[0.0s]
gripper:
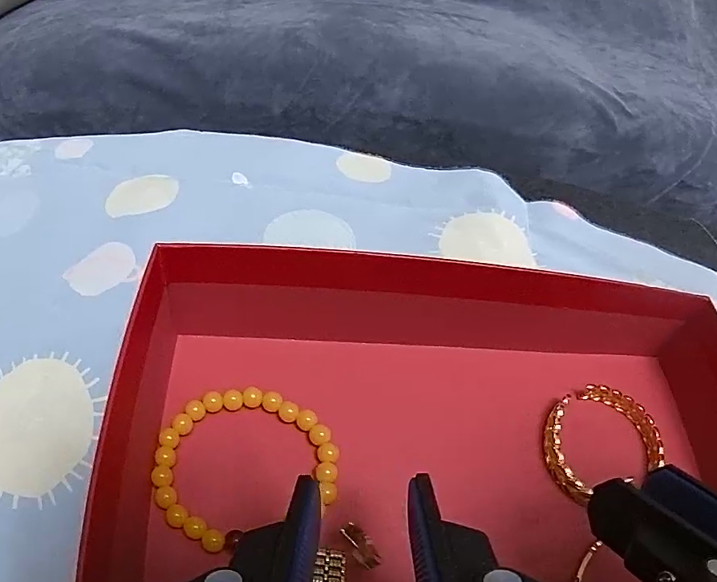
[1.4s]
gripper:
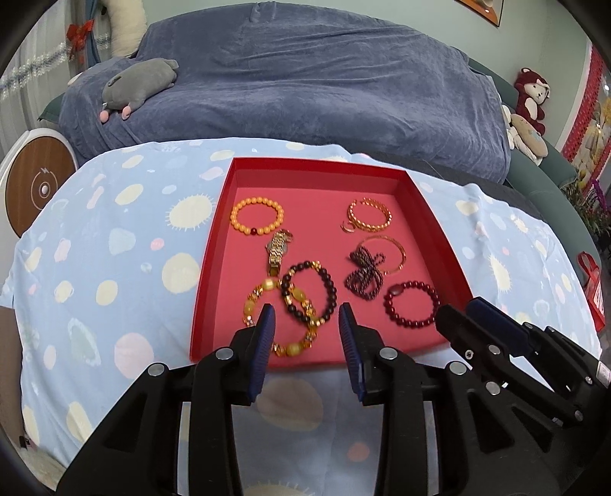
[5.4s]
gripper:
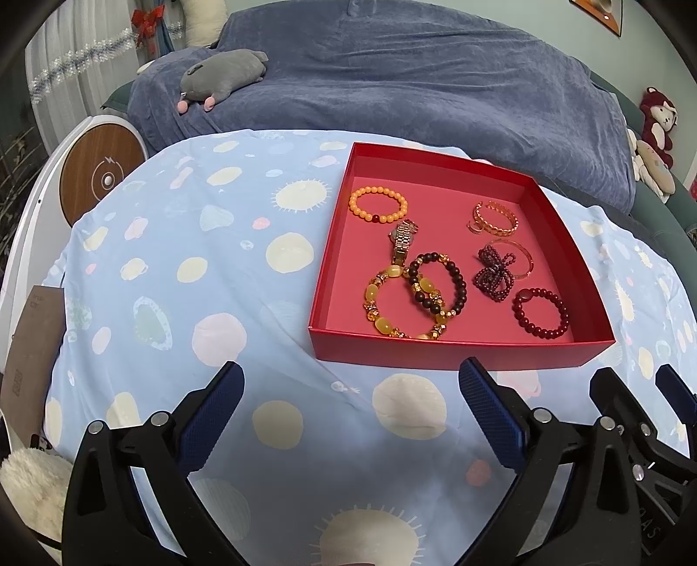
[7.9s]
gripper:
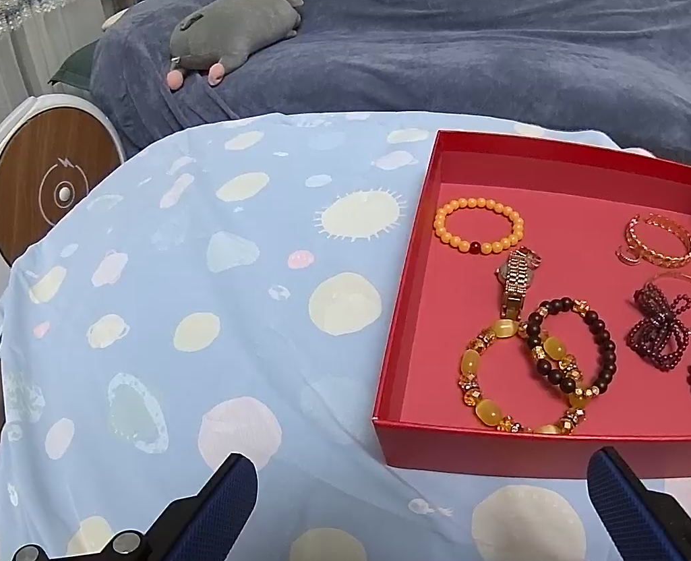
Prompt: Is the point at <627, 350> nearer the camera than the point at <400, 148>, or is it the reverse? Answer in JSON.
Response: {"value": "point at <627, 350>"}

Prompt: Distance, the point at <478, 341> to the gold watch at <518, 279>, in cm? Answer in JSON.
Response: {"value_cm": 4.8}

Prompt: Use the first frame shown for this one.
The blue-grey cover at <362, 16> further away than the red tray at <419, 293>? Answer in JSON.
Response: {"value": true}

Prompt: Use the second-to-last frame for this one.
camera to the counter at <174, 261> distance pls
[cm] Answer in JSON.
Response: {"value_cm": 23.1}

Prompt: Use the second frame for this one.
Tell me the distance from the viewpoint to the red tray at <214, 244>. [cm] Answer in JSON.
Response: {"value_cm": 20.1}

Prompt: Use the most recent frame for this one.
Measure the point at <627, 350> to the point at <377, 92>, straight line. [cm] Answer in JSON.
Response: {"value_cm": 77.3}

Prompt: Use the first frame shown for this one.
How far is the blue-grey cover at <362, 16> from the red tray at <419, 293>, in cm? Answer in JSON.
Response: {"value_cm": 65.8}

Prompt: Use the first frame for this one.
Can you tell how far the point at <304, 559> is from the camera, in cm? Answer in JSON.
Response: {"value_cm": 8.3}

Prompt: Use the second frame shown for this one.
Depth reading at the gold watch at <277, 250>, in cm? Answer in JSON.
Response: {"value_cm": 23.5}

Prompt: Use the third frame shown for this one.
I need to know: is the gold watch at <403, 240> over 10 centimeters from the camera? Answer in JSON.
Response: {"value": true}

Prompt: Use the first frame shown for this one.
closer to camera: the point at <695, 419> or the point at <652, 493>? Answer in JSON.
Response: {"value": "point at <652, 493>"}

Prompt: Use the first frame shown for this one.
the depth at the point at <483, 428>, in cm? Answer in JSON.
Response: {"value_cm": 18.1}

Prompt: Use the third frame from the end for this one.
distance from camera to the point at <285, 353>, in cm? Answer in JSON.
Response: {"value_cm": 18.1}

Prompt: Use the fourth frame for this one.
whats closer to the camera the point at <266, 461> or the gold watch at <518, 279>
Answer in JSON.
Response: {"value": "point at <266, 461>"}

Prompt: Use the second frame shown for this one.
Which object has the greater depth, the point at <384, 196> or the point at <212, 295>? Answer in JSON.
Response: {"value": "point at <384, 196>"}

